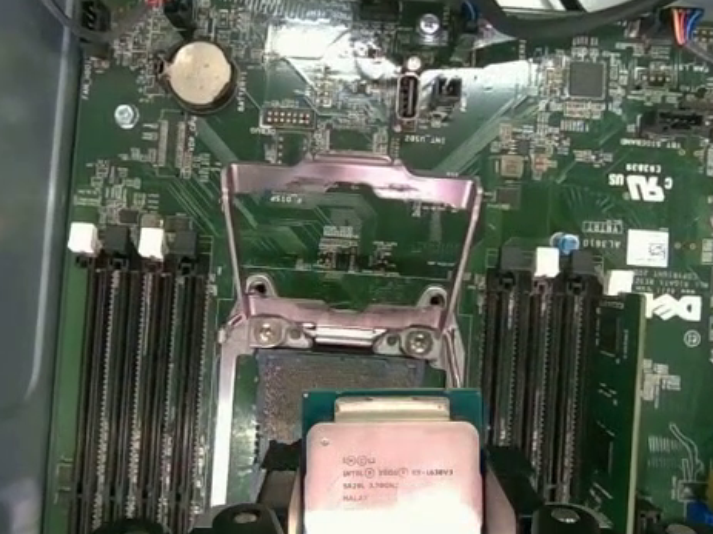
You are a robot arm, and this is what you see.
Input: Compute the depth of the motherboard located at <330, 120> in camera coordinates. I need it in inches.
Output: approx. 7.7 inches
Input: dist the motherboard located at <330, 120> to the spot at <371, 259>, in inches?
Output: approx. 1.8 inches
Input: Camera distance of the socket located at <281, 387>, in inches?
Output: approx. 7.6 inches
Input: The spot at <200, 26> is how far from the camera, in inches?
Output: approx. 7.6 inches
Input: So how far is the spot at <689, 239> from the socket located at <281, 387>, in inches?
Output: approx. 5.4 inches
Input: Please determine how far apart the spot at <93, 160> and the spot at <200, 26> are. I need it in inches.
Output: approx. 2.2 inches
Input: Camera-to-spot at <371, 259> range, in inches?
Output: approx. 7.7 inches
